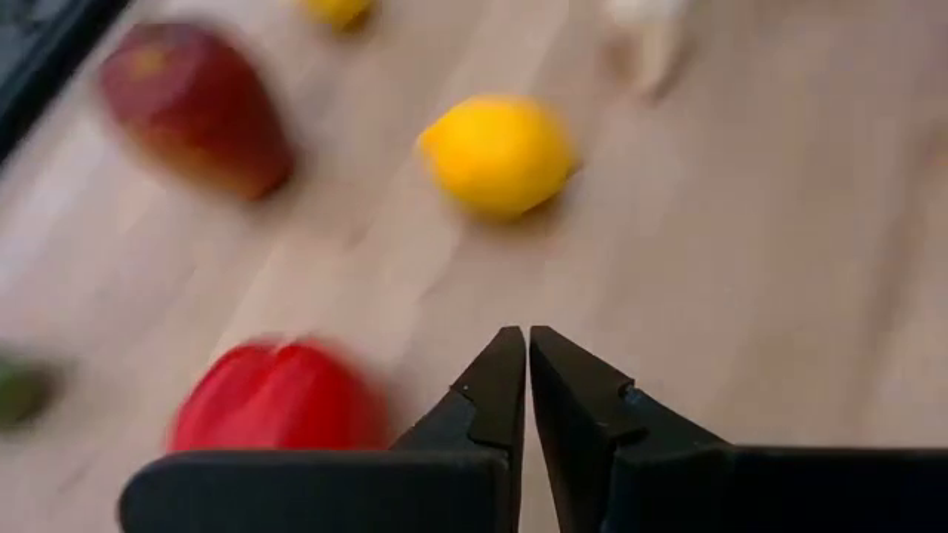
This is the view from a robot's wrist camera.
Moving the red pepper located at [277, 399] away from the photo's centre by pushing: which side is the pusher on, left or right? right
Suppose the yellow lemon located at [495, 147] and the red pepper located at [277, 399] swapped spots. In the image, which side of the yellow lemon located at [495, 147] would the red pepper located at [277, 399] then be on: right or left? right
